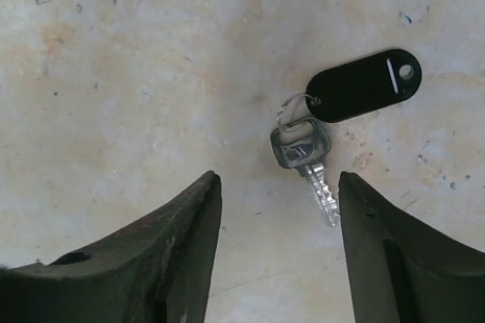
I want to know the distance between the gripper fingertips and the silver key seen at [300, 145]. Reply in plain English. The separation between the fingertips and the silver key seen at [300, 145] measures 2.8 cm.
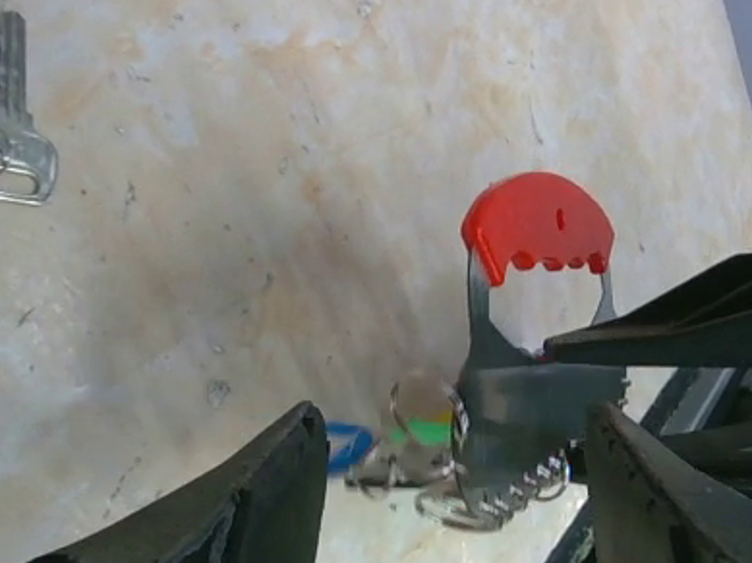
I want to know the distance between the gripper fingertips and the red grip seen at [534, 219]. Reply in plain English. The separation between the fingertips and the red grip seen at [534, 219] measures 7.8 cm.
